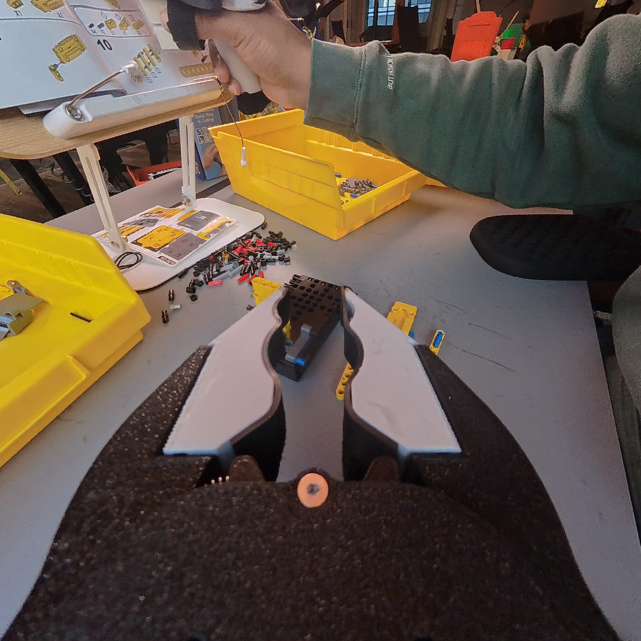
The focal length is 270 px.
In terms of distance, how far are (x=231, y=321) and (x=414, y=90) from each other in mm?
294

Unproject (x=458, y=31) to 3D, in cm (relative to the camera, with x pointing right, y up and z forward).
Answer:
(113.3, 236.3, 220.2)

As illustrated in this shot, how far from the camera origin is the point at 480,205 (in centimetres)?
44.2

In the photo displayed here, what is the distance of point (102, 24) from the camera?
0.24m

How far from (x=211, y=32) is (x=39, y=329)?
0.33 m

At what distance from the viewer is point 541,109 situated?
0.26 m

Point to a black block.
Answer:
[310,321]

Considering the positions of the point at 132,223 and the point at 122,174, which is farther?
the point at 122,174

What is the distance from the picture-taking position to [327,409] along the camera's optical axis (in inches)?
8.22

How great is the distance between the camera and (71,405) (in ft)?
0.71

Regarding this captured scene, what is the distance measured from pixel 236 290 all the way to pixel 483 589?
1.009 ft

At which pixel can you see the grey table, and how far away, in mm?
(511,387), 216 mm

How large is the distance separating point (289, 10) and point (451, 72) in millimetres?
161

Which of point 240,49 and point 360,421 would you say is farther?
point 240,49

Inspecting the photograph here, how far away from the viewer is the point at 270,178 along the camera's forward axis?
39.7cm

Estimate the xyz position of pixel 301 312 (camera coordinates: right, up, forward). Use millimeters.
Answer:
(-17, 8, 250)

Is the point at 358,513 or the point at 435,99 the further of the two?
the point at 435,99

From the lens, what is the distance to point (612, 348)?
247 millimetres

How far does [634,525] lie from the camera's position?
15.4 centimetres
